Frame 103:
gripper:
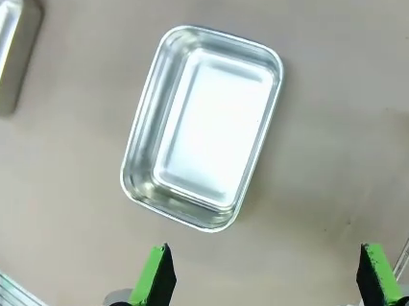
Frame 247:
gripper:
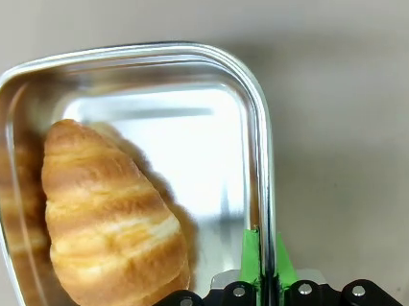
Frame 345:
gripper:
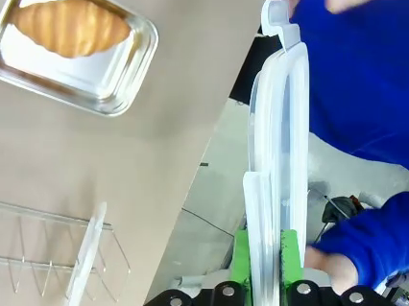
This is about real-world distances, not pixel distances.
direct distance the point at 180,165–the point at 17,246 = 29 centimeters
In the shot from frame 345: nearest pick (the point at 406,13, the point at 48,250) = the point at 406,13
